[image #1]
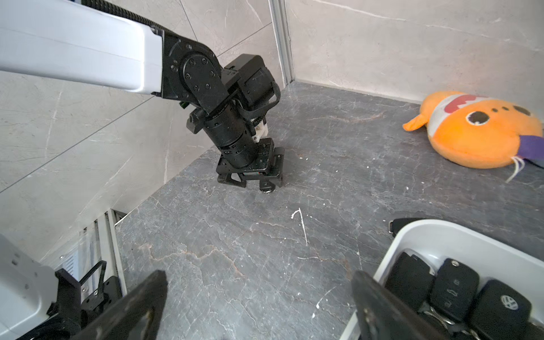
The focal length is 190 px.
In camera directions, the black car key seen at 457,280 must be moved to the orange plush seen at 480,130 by 7 centimeters right, 17 centimeters up and 4 centimeters forward.
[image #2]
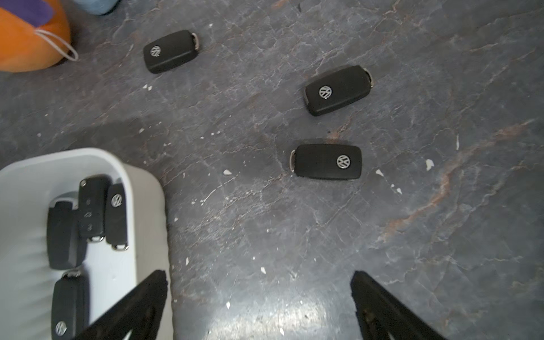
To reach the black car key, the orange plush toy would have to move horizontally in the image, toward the right.
